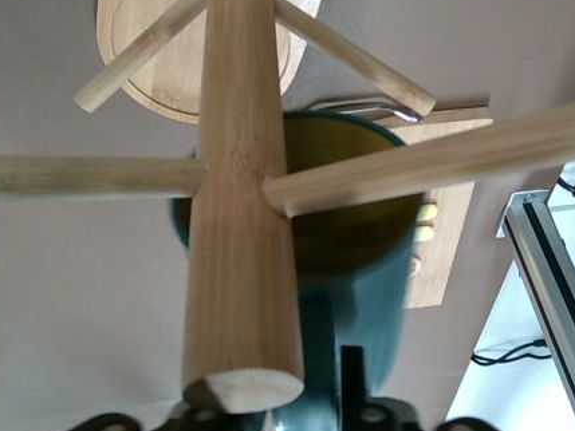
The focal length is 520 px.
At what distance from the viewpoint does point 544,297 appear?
0.465m

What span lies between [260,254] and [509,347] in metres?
0.870

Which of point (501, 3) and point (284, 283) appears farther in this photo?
point (501, 3)

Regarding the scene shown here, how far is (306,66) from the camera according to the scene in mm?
388

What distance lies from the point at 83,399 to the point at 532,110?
2.630 feet

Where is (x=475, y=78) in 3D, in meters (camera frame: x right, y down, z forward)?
(0.151, -0.111, 0.404)

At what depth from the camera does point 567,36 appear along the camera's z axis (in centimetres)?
37.7

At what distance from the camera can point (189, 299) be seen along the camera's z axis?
0.109m

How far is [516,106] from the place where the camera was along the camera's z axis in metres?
0.429

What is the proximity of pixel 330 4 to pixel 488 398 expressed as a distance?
3.206 ft

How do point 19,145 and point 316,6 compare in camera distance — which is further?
point 19,145

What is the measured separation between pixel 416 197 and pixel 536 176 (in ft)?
1.331

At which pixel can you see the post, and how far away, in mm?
(239, 181), 121 mm

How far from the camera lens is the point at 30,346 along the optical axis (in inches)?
28.12

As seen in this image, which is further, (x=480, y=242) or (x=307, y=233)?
(x=480, y=242)

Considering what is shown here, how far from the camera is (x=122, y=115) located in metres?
0.418

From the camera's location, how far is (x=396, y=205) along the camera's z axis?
14.7cm

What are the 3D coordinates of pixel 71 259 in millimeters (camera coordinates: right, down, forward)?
(-225, 45, 567)
